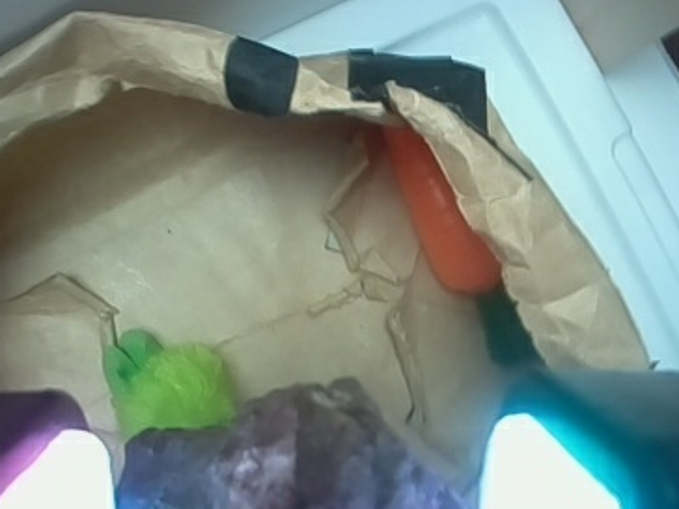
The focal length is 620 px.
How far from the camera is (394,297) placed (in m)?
0.264

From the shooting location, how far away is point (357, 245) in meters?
0.264

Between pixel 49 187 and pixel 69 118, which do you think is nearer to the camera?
pixel 69 118

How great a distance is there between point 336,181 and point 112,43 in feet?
0.393

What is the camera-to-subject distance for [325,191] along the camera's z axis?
26.2cm

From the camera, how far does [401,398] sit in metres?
0.263

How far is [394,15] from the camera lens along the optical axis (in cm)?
26.9

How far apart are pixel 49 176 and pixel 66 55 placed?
0.079 meters

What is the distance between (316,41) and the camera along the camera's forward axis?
26.5 cm

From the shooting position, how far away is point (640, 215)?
0.902 feet

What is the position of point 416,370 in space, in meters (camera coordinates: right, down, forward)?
(0.032, 0.048, 0.264)

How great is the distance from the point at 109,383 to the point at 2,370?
46mm

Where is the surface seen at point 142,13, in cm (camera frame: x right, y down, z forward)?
(-6.3, -7.8, 18.8)

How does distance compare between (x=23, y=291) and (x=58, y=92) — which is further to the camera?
(x=23, y=291)

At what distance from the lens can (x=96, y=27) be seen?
16.1 cm

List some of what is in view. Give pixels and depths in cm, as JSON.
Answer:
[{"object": "orange carrot-shaped toy", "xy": [437, 224], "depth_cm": 24.6}]

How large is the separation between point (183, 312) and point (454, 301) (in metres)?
0.114

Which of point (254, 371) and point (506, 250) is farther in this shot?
point (254, 371)
